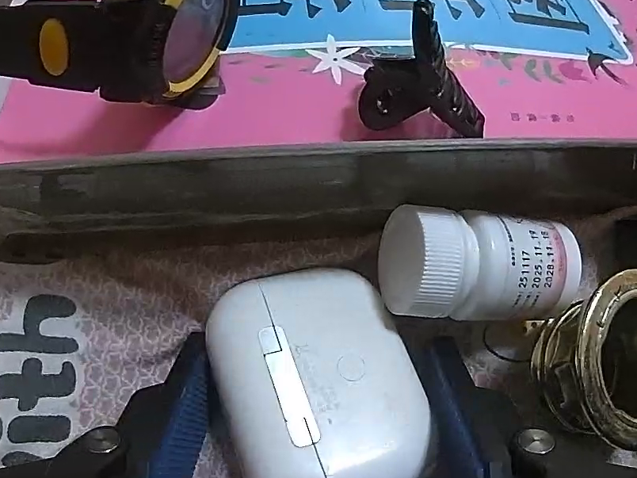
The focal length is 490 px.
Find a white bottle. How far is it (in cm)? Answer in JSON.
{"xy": [441, 264], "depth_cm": 10.1}
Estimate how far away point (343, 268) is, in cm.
12.0
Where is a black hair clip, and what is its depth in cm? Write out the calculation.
Position in the image: (402, 89)
Endpoints: (358, 109), (449, 68)
Size in the image = √((449 − 358)² + (109 − 68)²) = 100 px
Physical size ≈ 2.6 cm
Depth = focal length × physical size ÷ size in the image = 490 × 2.6 ÷ 100 = 12.7 cm
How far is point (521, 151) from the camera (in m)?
0.096
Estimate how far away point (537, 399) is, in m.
0.109
